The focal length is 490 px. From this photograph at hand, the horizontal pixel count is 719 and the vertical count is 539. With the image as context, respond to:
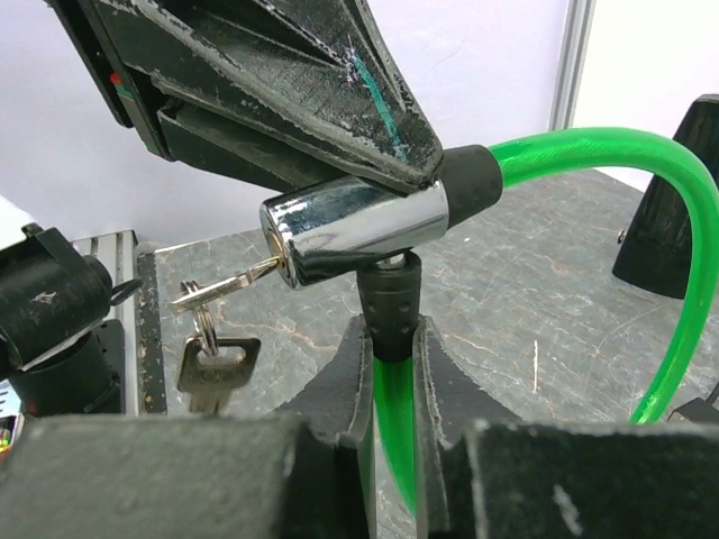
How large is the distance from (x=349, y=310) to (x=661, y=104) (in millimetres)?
551

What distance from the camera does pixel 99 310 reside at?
0.369 m

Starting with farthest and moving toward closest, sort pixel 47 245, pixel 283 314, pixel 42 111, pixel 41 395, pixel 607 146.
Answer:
1. pixel 42 111
2. pixel 283 314
3. pixel 41 395
4. pixel 47 245
5. pixel 607 146

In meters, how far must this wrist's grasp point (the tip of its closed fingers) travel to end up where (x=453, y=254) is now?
0.459

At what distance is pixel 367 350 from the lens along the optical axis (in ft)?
0.372

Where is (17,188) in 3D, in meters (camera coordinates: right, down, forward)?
(-0.406, -0.097, 0.613)

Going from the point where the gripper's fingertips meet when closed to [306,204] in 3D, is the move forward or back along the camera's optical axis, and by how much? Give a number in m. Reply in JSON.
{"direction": "back", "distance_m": 0.042}

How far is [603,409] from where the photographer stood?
1.261 feet

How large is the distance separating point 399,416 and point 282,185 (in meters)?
0.072

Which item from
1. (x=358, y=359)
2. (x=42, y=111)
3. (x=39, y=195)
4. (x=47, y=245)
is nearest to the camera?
(x=358, y=359)

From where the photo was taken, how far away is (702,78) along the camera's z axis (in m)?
0.601

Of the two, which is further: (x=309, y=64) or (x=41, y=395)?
(x=41, y=395)

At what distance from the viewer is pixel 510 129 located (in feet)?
2.726

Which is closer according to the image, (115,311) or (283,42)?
(283,42)

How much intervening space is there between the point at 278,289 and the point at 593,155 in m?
0.453

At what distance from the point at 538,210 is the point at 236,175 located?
2.022 ft

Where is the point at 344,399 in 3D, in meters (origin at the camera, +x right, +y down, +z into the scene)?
(-0.002, 0.023, 0.085)

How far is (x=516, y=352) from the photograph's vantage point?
0.447 m

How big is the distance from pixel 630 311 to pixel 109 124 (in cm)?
63.5

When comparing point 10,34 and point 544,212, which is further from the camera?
point 544,212

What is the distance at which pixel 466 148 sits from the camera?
0.118m

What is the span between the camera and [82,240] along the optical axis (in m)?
0.664

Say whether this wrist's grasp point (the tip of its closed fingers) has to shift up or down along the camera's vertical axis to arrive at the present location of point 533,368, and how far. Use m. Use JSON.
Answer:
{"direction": "down", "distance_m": 0.073}

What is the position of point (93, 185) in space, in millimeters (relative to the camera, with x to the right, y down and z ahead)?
(-332, -105, 639)

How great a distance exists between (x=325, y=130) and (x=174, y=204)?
2.076ft

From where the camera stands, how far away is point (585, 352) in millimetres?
441

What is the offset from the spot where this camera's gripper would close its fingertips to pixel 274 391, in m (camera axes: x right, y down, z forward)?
(-0.085, 0.088, 0.279)
